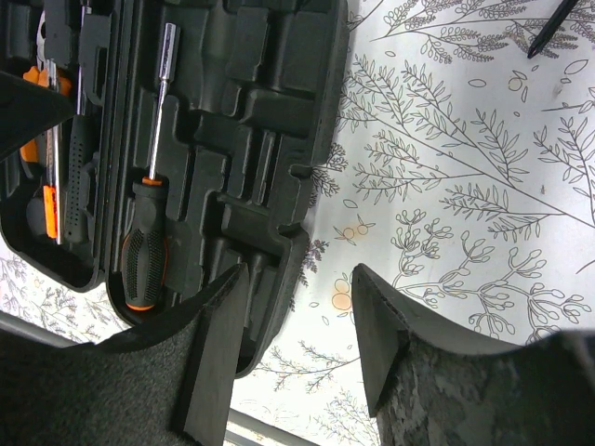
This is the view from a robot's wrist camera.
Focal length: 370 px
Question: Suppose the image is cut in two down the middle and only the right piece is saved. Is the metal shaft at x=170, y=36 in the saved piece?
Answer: no

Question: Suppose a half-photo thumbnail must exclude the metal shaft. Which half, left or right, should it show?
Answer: right

